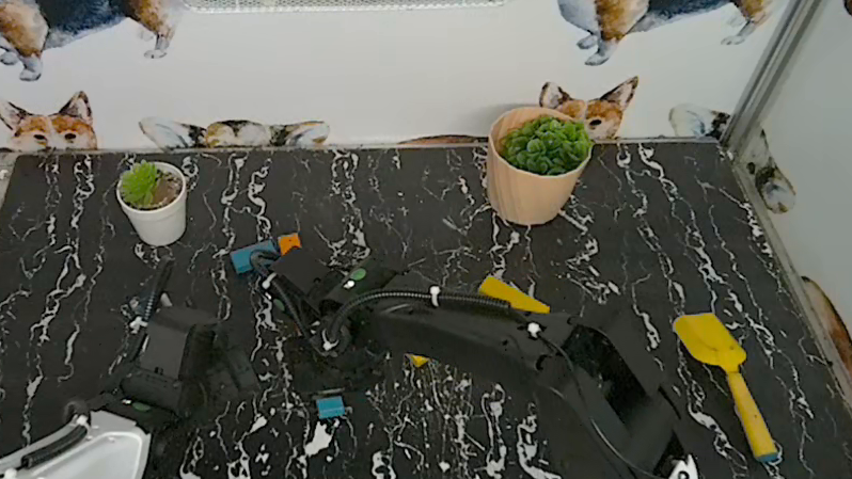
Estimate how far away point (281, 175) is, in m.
1.223
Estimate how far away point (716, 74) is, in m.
1.194
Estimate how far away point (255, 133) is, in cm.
126.7
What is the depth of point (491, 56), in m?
1.160
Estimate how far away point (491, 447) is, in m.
0.933
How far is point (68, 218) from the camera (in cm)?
115.9
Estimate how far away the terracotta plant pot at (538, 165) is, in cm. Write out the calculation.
Real size ≈ 13.3 cm
Opposite edges: (487, 165), (588, 165)
Size in pixels = 588 − 487 = 101 px
Focal length ≈ 800 px
Distance = focal length × real size / size in pixels = 800 × 13.3 / 101 = 105.3 cm
